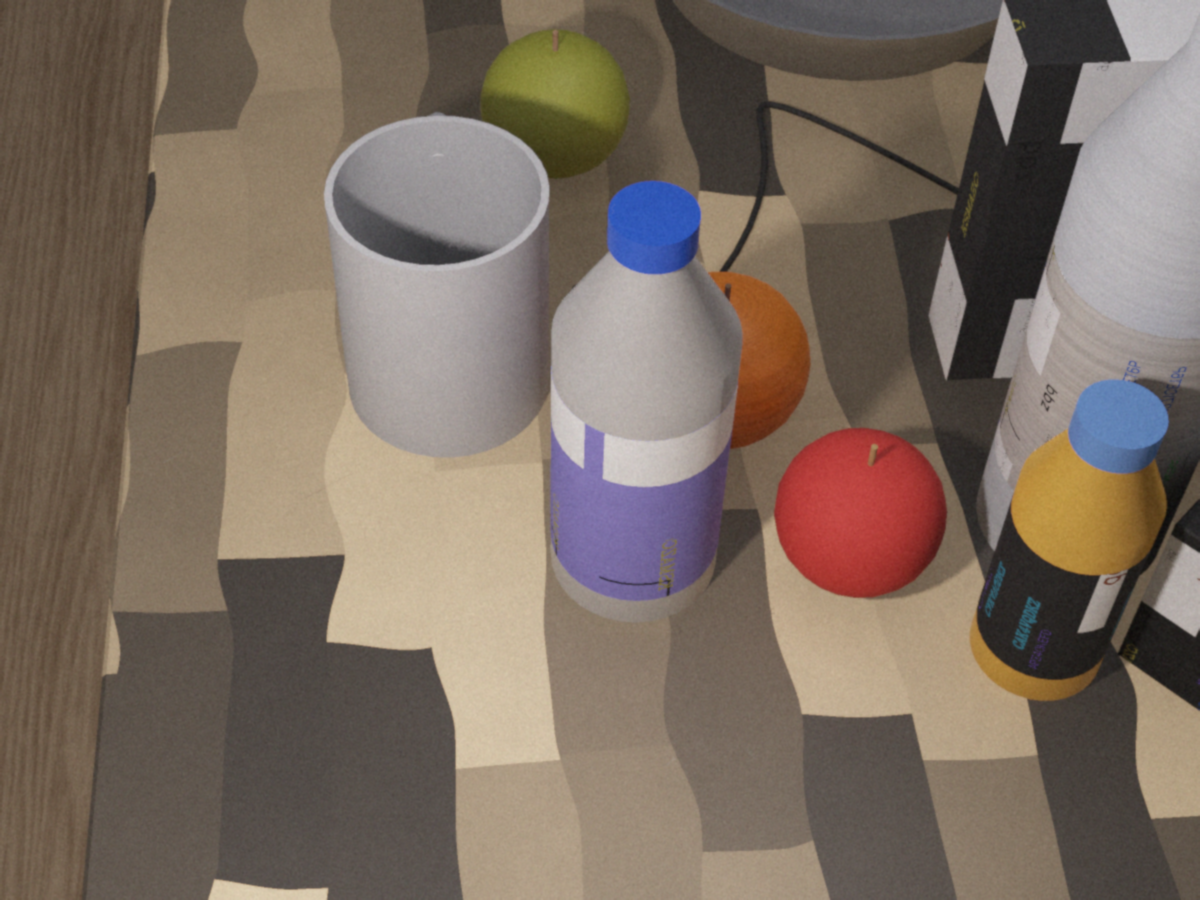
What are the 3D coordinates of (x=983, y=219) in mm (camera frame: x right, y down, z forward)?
(152, -92, 732)

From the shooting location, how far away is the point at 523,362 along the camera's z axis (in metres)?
0.747

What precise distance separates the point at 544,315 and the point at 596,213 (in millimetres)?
130

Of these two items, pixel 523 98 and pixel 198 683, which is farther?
pixel 523 98

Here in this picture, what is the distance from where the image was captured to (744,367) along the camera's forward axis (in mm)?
726

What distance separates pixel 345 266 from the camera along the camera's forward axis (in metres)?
0.706

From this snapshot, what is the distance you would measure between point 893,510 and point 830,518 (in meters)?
0.023

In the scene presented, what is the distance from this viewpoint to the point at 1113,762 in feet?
2.251

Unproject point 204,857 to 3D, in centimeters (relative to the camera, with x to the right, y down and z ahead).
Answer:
(-14.0, 14.5, 65.4)

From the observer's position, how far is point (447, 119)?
736mm

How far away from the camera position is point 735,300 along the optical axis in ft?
2.415

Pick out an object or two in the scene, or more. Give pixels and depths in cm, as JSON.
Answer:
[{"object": "mug", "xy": [449, 323], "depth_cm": 70.6}]

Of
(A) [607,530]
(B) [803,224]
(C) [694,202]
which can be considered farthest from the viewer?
(B) [803,224]

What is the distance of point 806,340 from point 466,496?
0.153 metres

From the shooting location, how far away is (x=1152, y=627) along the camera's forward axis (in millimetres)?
691

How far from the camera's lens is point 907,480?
69.3 cm

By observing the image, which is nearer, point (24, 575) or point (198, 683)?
point (198, 683)

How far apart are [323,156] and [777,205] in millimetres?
218
